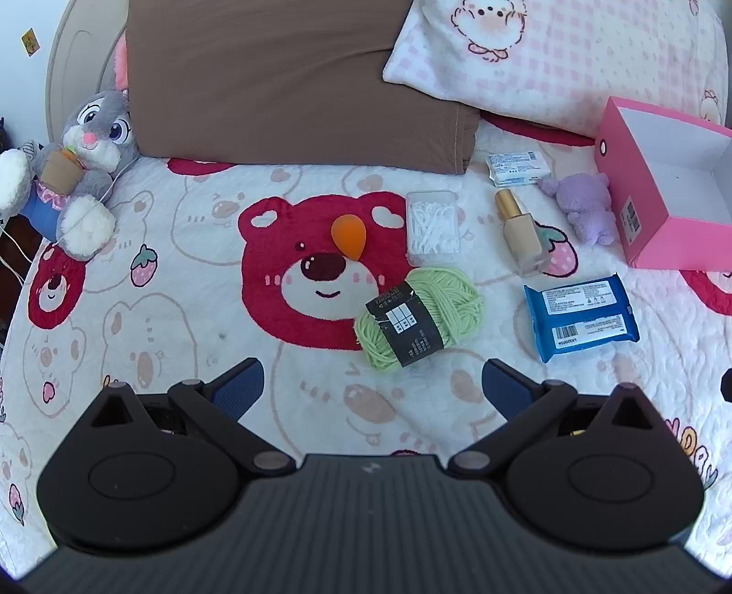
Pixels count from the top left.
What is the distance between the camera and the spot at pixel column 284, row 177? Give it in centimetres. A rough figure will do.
48 centimetres.
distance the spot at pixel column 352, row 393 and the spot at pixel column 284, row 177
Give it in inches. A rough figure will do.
13 inches.
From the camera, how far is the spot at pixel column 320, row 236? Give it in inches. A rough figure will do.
17 inches.
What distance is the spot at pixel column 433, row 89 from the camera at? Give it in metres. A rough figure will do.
0.38 metres.
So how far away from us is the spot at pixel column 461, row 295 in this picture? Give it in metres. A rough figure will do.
0.29 metres.
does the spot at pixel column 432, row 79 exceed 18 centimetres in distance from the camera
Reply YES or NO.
YES.
